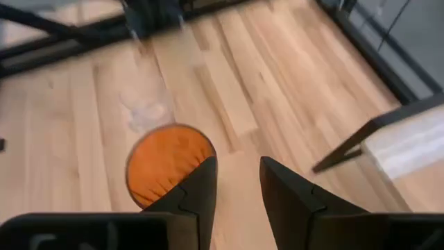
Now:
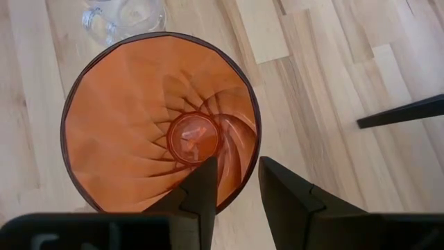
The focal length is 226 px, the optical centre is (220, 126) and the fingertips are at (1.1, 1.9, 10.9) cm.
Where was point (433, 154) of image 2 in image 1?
[371, 188]
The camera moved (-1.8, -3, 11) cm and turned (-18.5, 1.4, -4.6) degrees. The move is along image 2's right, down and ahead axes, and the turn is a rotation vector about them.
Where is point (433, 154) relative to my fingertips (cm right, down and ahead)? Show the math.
Same point in image 1: (371, 188)
Lens distortion: small
Corrected for the turn = (371, 188) rotated by (18.5, -1.4, 4.6) degrees = (355, 124)
Shift in x = 355 − 433 = -78 px
Pixels from centre = 355 − 220 = 135 px
Depth = (focal length × move right − pixels from centre × move ahead) / shift = (226 × (-1.8) − 135 × 11) / (-78) = (-406.8 − 1485) / (-78) = -1891.8 / (-78) = 24.3 cm
Right of the camera ≈ 23.3 cm
Down from the camera ≈ 3.0 cm
Offset = (right, down, depth) − fingertips = (23.3, 3.0, 24.3) − (1.1, 1.9, 10.9) = (22.2, 1.1, 13.4) cm
Between the fingers? no
